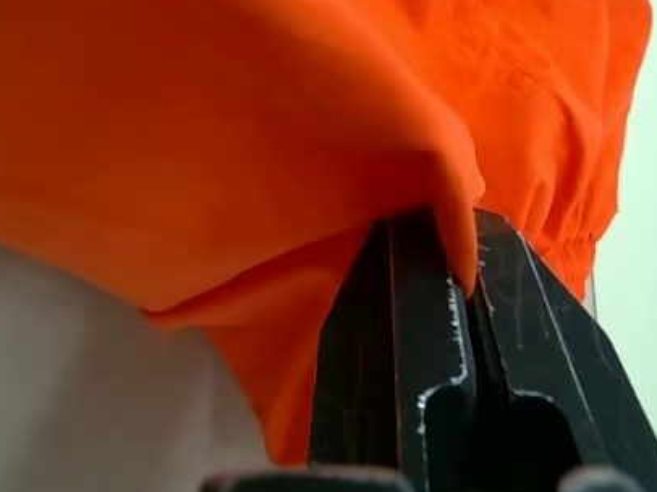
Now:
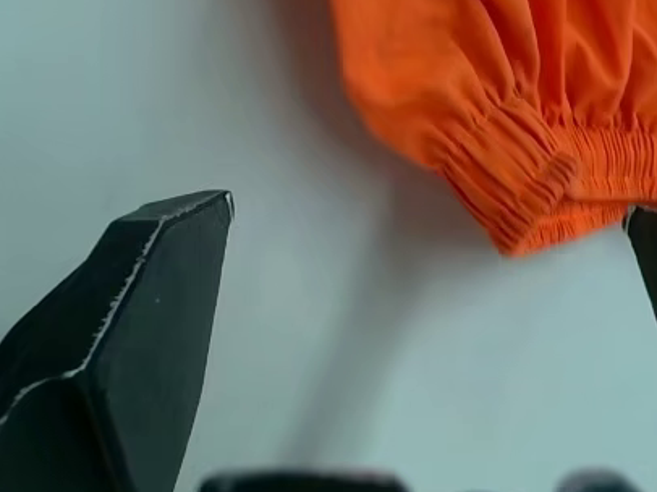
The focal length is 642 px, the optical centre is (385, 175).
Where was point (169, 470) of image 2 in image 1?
on the gripper
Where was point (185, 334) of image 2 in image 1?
on the gripper
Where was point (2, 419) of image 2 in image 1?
on the gripper
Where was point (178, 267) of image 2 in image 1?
on the gripper
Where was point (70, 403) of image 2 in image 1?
on the gripper
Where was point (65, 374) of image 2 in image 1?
on the gripper
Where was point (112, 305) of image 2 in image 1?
on the gripper
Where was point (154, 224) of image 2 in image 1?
on the gripper
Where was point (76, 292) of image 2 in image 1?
on the gripper
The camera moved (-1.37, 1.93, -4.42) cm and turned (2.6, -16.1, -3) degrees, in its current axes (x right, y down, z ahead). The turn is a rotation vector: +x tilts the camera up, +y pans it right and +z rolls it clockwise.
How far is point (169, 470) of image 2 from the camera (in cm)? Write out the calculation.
In image 1: it moves with the camera, so can't triangulate
Depth ~ 7.3 cm
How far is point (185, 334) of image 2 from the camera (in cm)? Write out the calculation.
In image 1: it moves with the camera, so can't triangulate
Depth ~ 8.0 cm
